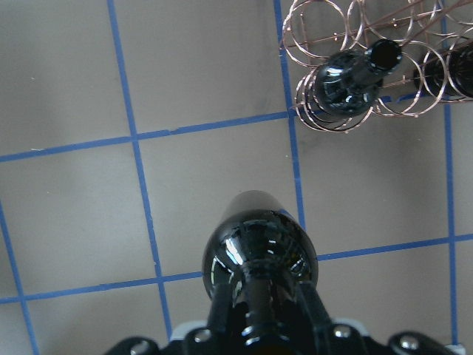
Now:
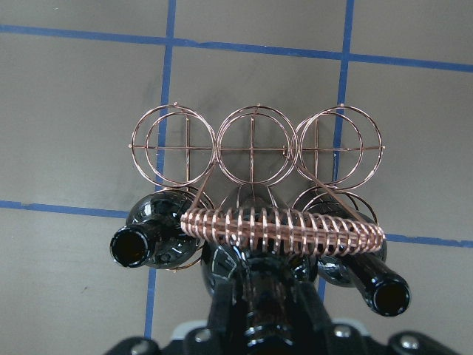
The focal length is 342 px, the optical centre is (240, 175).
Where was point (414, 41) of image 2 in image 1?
out of view
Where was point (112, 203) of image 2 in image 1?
[248, 110]
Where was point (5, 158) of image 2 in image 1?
[144, 93]
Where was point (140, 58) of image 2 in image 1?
out of view
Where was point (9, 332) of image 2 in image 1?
[181, 246]
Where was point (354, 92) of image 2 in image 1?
out of view
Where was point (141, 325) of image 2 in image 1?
[295, 212]
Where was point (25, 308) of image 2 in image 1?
[191, 221]
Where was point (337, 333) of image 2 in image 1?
on the gripper
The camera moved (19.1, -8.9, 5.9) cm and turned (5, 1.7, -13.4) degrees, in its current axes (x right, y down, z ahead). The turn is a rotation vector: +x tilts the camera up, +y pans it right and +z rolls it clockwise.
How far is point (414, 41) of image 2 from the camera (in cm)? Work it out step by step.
Match in image 1: out of view, so can't triangulate
Estimated depth ≈ 45.5 cm
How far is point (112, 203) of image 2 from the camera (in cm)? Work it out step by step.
Match in image 1: (248, 110)
Lens distortion: small
With the camera's turn undone = (248, 110) rotated by (-5, -1.7, 13.4) degrees = (249, 143)
Parallax in x = 249 − 112 = 137 px
Pixels from centre = 249 − 240 = 9 px
Depth = (focal length × move right − pixels from centre × move ahead) ÷ parallax = (342 × 19.1 − 9 × 5.9) ÷ 137 = (6532.2 − 53.1) ÷ 137 = 6479.1 ÷ 137 = 47.3 cm
